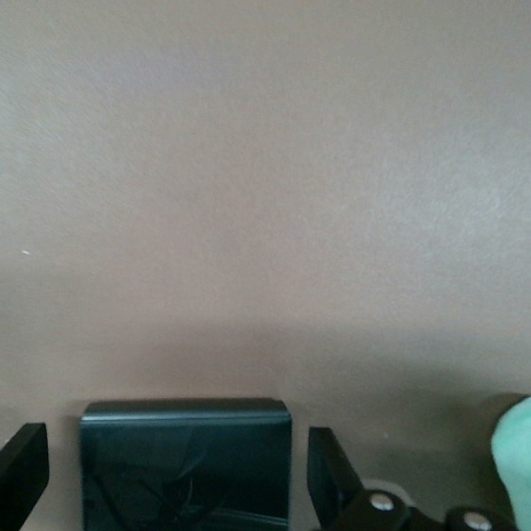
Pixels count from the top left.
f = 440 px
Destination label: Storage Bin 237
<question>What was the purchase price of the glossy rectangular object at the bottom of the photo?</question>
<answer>The photo cannot show its price.</answer>
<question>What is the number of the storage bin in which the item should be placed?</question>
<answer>237</answer>
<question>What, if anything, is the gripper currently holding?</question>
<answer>It appears to be holding nothing.</answer>
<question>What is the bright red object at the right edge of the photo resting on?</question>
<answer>The object there is pale green, not red.</answer>
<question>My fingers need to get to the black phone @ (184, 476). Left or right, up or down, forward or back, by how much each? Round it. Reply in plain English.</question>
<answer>Shift 0.00 metres to the right, 0.01 metres down and 0.01 metres back.</answer>
